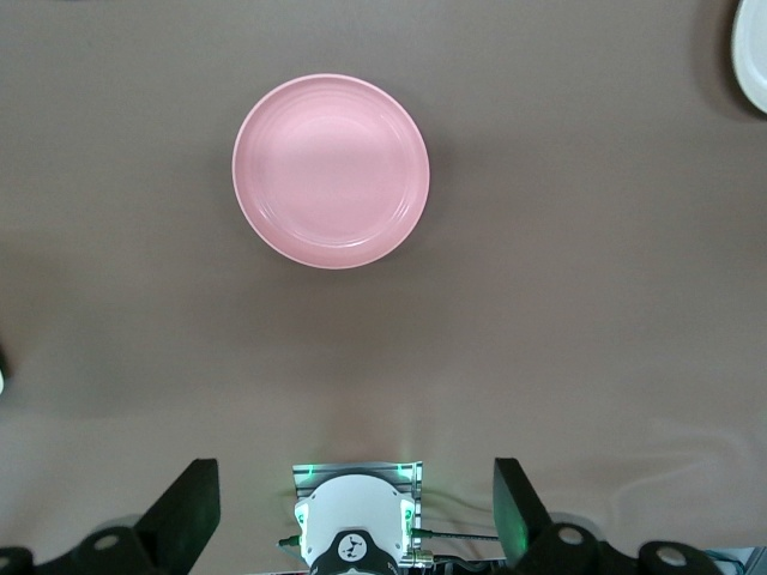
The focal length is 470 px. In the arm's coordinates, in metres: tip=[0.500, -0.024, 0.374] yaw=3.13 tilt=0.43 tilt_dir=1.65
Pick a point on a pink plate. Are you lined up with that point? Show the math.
Pink plate: pixel (332, 169)
Going straight down, the gripper lands at: (360, 177)
Offset right in the picture ≈ -0.029 m
Offset up in the picture ≈ 0.010 m
Picture right, in the arm's axes = (cos(yaw), sin(yaw)) = (cos(3.13), sin(3.13)) = (-1.000, 0.012)
Picture up, in the arm's axes = (-sin(yaw), cos(yaw)) = (-0.012, -1.000)
Move = offset right × picture right + offset up × picture up = -0.029 × (-1.000, 0.012) + 0.010 × (-0.012, -1.000) = (0.029, -0.010) m
Target = tip + move = (0.500, -0.024) + (0.029, -0.010) = (0.529, -0.034) m
Distance to move = √(0.029² + (-0.010)²) = 0.031 m
Lined up (within 0.02 m)? 0.031 ≥ 0.02, so no
